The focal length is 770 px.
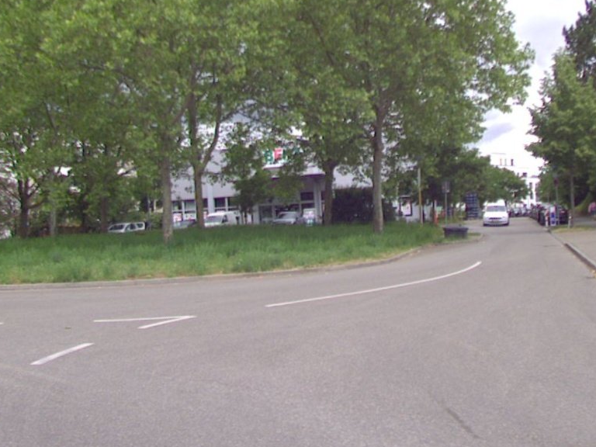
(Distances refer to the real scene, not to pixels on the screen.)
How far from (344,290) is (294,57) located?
53.4ft

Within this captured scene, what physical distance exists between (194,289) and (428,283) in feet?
17.6

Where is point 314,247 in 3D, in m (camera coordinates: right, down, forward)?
(0.59, 0.81, 27.31)

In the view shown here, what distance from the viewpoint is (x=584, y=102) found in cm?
4095

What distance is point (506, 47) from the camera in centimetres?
3183

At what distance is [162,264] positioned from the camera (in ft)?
72.4

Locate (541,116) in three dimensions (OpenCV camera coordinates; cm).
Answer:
(1311, -559, 4142)

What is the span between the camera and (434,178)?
155 feet

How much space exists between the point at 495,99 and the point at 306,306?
1962 cm

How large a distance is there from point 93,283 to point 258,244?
1312 centimetres

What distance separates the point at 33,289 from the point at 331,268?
8.15m

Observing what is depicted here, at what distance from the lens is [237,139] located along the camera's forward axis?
161 ft

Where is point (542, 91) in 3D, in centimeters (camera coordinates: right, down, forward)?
(1324, -695, 4169)

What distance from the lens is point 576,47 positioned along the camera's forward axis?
56.8m

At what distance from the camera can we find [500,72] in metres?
30.7

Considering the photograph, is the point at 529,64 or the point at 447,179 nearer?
the point at 529,64

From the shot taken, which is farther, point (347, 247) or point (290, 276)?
point (347, 247)

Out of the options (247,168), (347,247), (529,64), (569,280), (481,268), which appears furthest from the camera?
(247,168)

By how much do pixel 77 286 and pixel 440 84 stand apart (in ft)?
56.1

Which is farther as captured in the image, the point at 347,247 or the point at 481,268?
the point at 347,247

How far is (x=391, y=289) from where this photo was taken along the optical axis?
16584mm

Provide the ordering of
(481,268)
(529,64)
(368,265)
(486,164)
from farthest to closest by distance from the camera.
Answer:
(486,164) > (529,64) > (368,265) > (481,268)

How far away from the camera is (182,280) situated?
61.7ft
